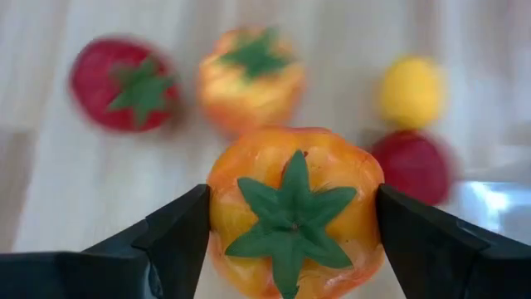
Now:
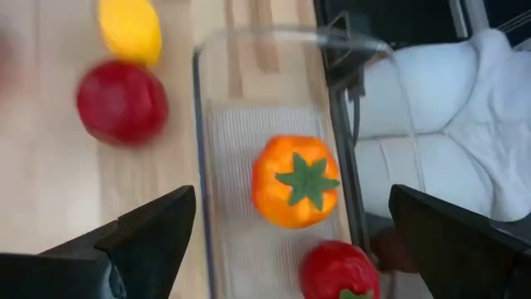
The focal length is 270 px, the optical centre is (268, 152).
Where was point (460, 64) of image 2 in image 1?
out of view
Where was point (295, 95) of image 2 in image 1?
out of view
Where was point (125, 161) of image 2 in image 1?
hidden
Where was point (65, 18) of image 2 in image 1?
[339, 73]
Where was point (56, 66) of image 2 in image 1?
[331, 118]
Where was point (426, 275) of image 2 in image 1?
on the gripper
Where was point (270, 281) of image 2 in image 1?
out of view
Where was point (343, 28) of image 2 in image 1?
out of view
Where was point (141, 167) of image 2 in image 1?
hidden
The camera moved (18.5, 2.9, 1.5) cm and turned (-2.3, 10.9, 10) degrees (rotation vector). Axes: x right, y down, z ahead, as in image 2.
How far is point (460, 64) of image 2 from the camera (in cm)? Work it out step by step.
Same point in image 1: out of view, so can't triangulate
Depth ≈ 55.0 cm
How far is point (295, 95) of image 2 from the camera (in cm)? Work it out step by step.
Same point in image 1: out of view, so can't triangulate
Depth ≈ 28.9 cm
